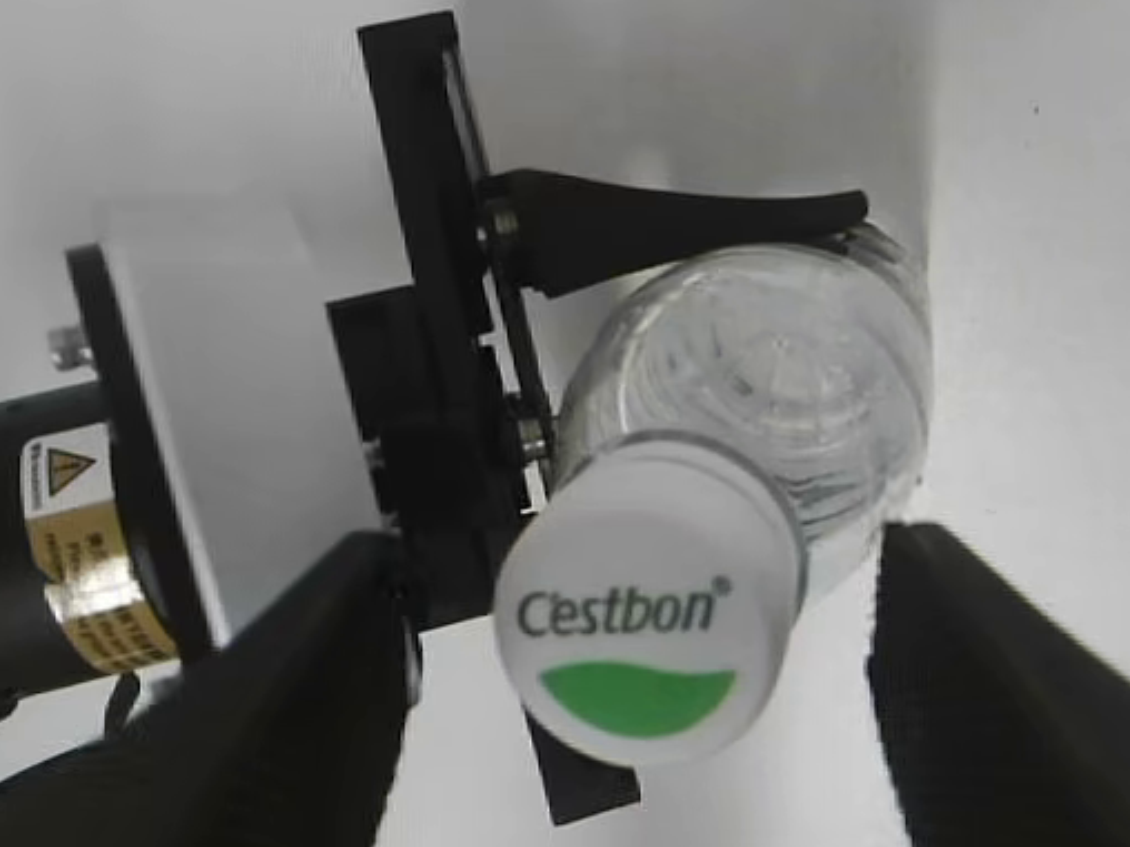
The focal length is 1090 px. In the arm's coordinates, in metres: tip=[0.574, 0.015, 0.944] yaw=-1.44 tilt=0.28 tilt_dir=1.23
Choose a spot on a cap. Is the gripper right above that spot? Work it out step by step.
Cap: at (648, 634)
Spot straight below the gripper: (641, 608)
Gap right in the picture: about 0.002 m
Gap up in the picture: about 0.002 m
Picture right, in the arm's axes = (cos(yaw), sin(yaw)) = (cos(-1.44), sin(-1.44)) = (0.130, -0.991)
Picture up, in the arm's axes = (-sin(yaw), cos(yaw)) = (0.991, 0.130)
Move = gap right * picture right + gap up * picture up = 0.002 * (0.130, -0.991) + 0.002 * (0.991, 0.130) = (0.002, -0.002) m
Goal = tip + move = (0.574, 0.015) + (0.002, -0.002) = (0.576, 0.013) m
Length of the move = sqrt(0.002^2 + (-0.002)^2) = 0.003 m
Lined up (within 0.02 m)? 0.003 < 0.02, so yes
